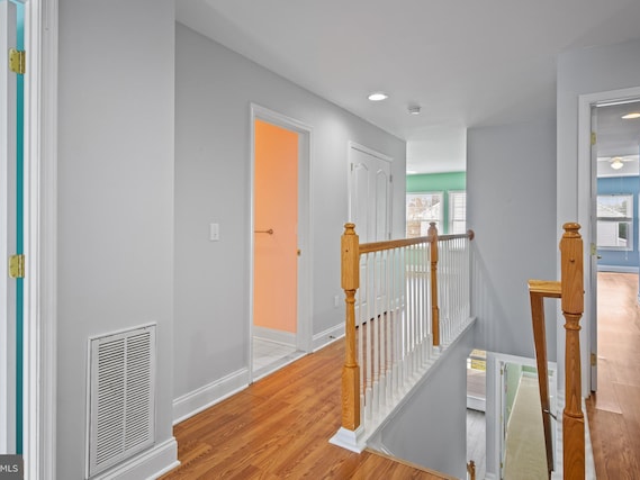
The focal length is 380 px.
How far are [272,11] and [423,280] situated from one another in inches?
89.6

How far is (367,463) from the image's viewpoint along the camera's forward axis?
198cm

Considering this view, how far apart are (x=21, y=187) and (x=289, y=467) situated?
1768mm

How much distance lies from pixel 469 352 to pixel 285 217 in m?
2.84

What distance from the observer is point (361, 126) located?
4559 mm

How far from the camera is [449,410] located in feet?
12.7

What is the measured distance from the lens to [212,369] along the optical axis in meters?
2.58

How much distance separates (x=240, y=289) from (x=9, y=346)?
5.05ft

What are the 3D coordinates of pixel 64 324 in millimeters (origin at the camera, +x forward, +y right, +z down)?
(1490, -1022, 337)

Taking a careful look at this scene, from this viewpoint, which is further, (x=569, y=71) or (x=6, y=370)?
(x=569, y=71)

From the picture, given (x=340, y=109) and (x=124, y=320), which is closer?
(x=124, y=320)

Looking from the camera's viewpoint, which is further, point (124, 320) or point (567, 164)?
point (567, 164)

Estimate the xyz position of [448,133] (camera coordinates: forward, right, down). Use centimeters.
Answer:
(539, 177, -149)

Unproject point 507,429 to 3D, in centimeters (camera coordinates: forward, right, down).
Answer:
(541, 259, 263)

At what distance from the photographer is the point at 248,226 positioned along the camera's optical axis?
2.89 m

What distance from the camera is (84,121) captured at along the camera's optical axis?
156 centimetres

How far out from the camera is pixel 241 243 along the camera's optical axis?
2.85m

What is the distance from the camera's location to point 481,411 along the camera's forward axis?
7.66 metres

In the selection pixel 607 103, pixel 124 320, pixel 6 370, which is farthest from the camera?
pixel 607 103

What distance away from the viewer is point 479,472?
5920 millimetres

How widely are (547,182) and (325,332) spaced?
3228 millimetres

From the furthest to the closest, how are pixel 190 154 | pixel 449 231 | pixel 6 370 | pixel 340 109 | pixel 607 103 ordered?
pixel 449 231
pixel 340 109
pixel 607 103
pixel 190 154
pixel 6 370

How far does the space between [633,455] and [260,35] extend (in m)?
3.35
